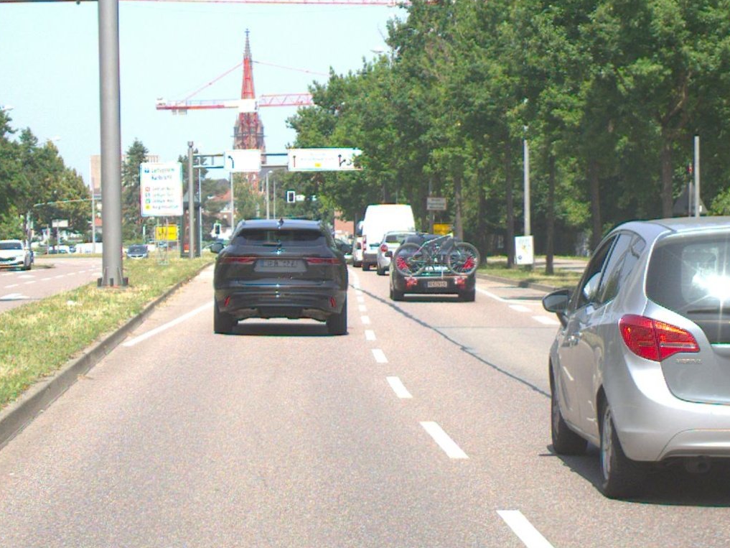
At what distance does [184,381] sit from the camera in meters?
23.9

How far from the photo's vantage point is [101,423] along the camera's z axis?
61.5ft

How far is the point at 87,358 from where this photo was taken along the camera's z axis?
2417 centimetres

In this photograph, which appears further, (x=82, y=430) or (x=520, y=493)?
(x=82, y=430)

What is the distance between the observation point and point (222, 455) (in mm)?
16238

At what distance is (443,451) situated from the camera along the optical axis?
16583mm

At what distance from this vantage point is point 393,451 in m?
16.6

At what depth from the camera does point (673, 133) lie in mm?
54713

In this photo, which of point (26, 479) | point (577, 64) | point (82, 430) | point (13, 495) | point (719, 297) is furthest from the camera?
point (577, 64)

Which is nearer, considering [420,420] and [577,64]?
[420,420]

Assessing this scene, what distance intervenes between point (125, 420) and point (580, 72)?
43.4 metres

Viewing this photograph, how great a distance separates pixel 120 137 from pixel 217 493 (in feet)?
118

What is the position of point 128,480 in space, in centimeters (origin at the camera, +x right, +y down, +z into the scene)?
(-141, 121, 1456)

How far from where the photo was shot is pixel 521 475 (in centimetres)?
1513

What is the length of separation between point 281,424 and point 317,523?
20.4ft

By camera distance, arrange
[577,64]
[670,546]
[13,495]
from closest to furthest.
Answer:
[670,546] → [13,495] → [577,64]

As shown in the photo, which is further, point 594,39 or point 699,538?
point 594,39

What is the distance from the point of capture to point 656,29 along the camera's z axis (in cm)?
4923

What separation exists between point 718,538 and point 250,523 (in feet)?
7.78

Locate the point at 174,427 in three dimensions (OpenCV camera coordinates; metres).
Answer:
(-1.42, 1.13, 18.27)

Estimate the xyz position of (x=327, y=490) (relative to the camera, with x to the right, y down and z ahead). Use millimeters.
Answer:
(-213, 1237, 14159)

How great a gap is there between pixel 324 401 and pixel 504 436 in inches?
149

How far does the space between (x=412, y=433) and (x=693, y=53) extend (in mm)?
32426
